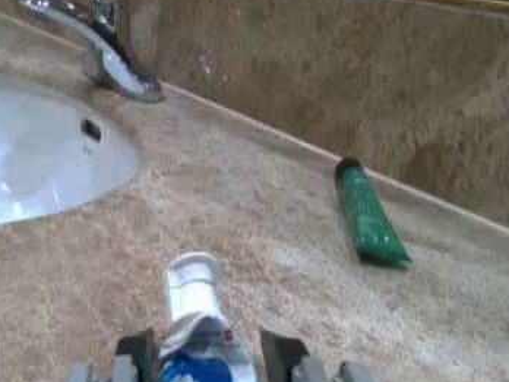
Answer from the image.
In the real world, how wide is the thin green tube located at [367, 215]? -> 2.9 centimeters
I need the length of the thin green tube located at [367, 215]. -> 8.9 centimeters
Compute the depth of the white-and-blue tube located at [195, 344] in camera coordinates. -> 19.5 centimeters
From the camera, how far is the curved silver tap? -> 56.5 centimeters
